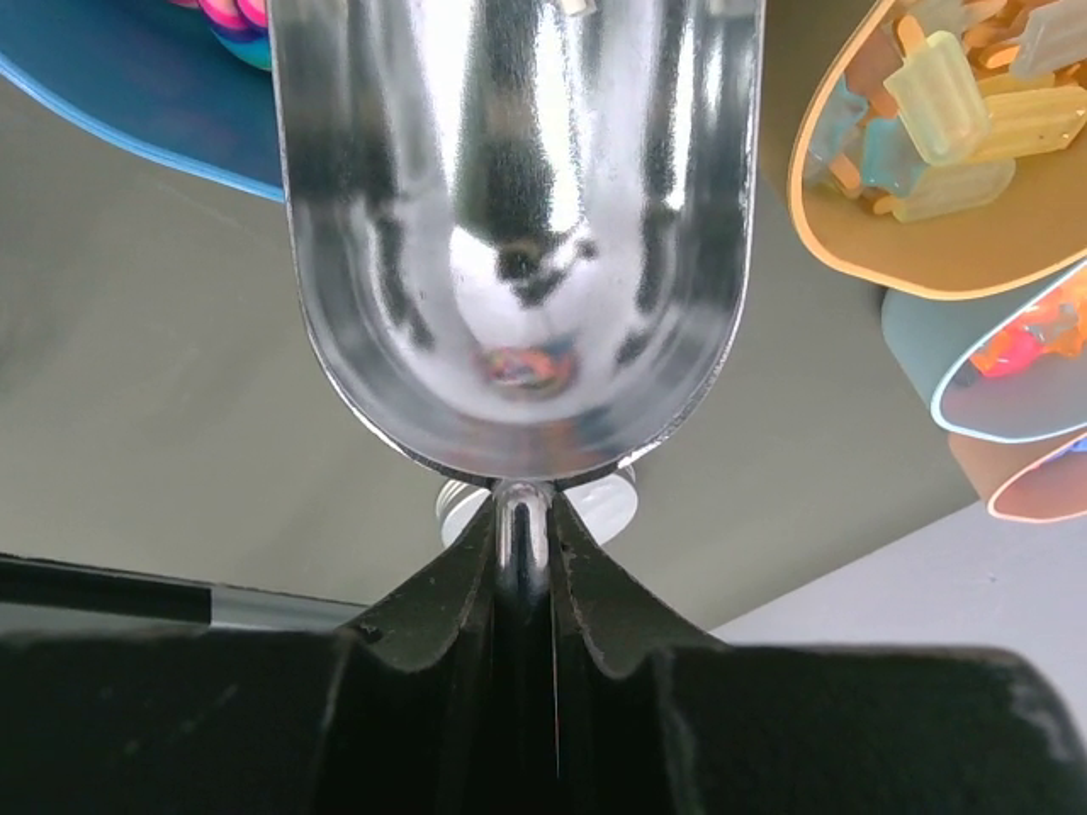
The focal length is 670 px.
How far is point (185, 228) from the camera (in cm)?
15.6
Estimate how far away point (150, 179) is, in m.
0.146
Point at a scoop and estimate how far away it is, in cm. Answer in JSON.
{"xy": [518, 177], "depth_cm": 9.6}
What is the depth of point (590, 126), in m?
0.094
